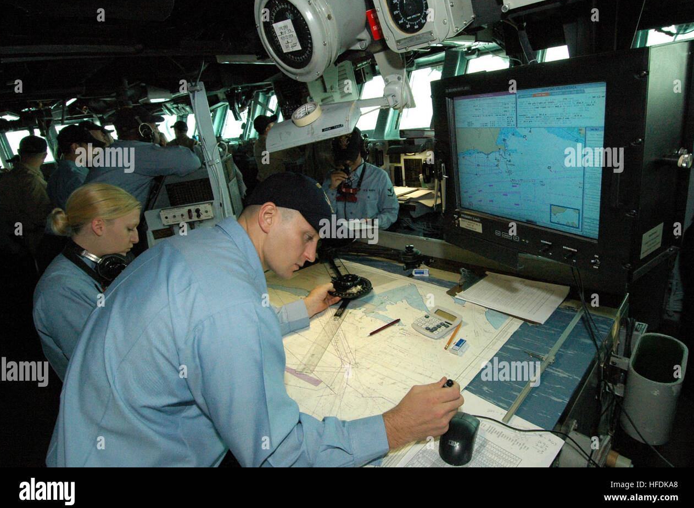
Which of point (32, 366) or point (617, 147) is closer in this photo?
point (617, 147)

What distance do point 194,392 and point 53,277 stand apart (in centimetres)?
114

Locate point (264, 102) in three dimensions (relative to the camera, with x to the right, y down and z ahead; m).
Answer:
(-2.14, -3.95, 9.75)

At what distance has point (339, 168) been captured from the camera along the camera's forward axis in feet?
10.3

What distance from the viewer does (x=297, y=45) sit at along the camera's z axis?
4.55ft

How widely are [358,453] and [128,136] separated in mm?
3145

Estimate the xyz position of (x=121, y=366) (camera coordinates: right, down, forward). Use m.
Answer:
(-0.54, 0.27, 0.89)

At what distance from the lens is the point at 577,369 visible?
1177 millimetres

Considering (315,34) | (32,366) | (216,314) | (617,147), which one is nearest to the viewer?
(216,314)

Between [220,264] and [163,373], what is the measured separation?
29 centimetres

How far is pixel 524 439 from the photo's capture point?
962mm

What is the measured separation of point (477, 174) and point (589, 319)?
689 millimetres

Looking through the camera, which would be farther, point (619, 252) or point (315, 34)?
point (315, 34)

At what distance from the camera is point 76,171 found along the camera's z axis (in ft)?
11.6

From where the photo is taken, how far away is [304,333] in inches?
60.4

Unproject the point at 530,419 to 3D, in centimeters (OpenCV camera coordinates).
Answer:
(50, 46, 102)

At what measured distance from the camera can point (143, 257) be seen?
3.40 feet

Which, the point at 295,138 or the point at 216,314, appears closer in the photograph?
the point at 216,314

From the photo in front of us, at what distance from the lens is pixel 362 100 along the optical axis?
4.25ft

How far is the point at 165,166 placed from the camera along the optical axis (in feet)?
9.50

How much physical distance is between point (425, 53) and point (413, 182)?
1.67 meters

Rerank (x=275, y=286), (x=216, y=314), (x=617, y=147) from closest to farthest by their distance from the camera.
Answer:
(x=216, y=314) < (x=617, y=147) < (x=275, y=286)
